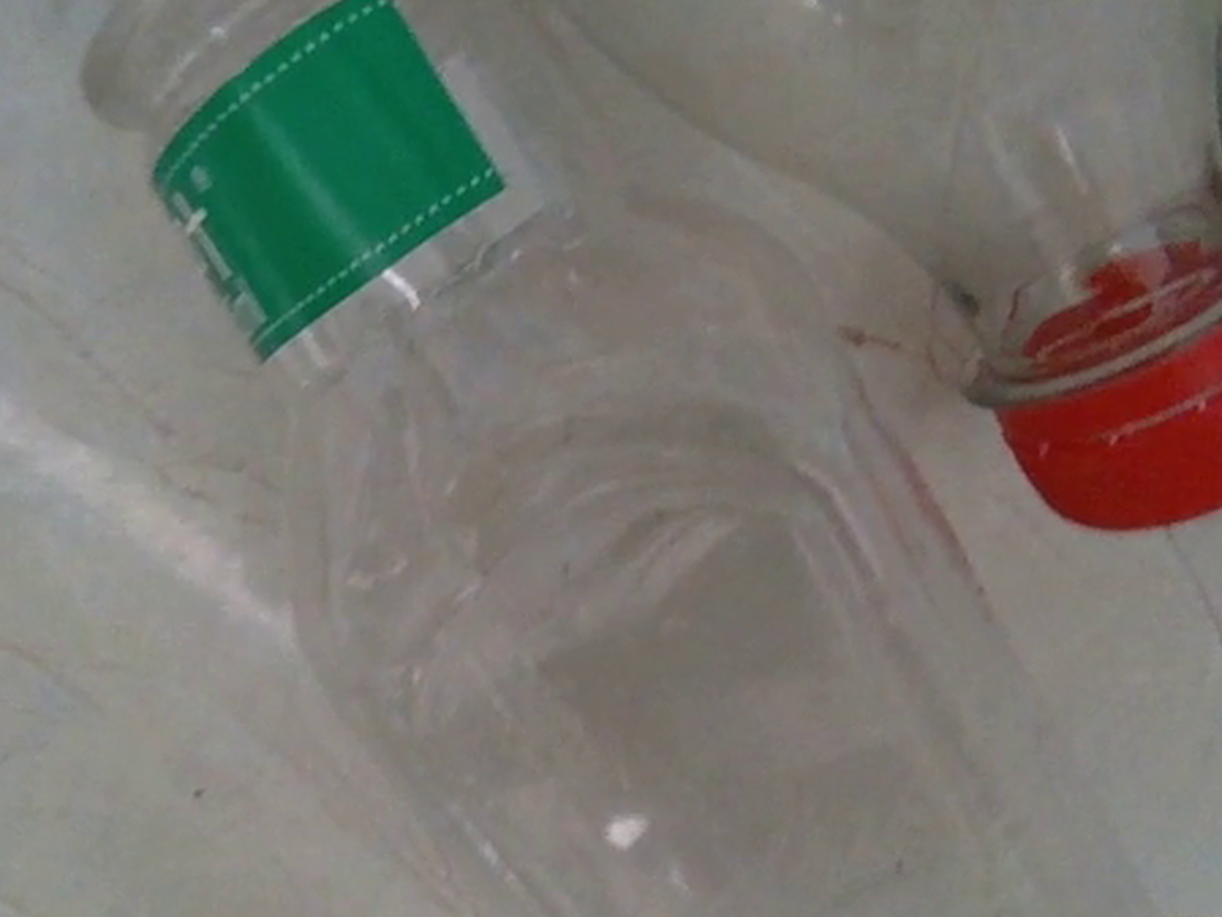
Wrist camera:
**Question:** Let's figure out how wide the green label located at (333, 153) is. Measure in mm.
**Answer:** In reality, the green label located at (333, 153) is 18 mm wide.

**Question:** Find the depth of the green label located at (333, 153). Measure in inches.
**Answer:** Along the camera's viewing axis, the green label located at (333, 153) is 3.3 in out.

